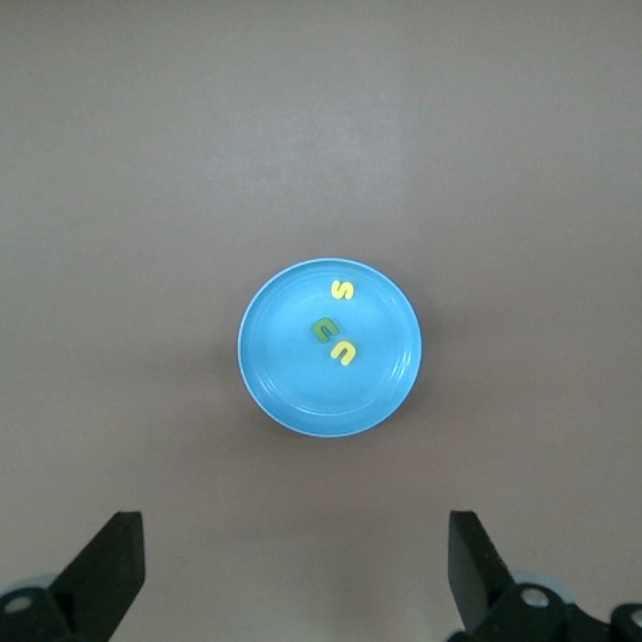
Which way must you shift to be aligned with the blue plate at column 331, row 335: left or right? Right
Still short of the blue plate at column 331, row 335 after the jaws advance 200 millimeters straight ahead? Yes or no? Yes
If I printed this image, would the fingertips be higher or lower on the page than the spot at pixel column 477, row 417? Lower
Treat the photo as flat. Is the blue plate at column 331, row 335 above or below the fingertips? Above
